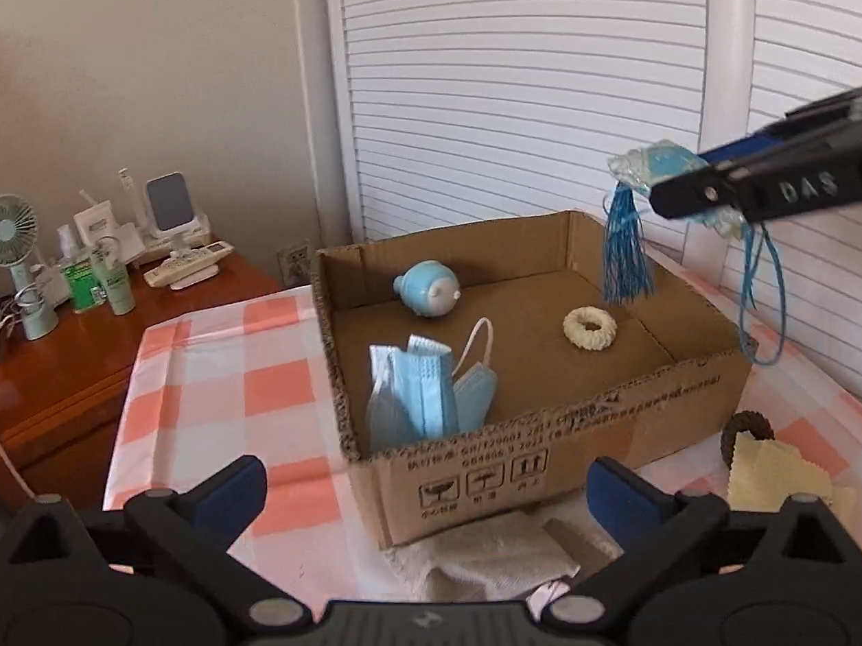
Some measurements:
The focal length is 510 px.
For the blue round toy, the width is 4.7 cm.
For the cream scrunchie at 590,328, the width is 4.2 cm.
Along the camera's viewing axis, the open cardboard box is 25.2 cm out.
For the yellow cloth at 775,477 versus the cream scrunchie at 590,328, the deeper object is the cream scrunchie.
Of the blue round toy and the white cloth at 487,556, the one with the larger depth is the blue round toy.
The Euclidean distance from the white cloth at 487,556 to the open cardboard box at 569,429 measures 7.6 cm.
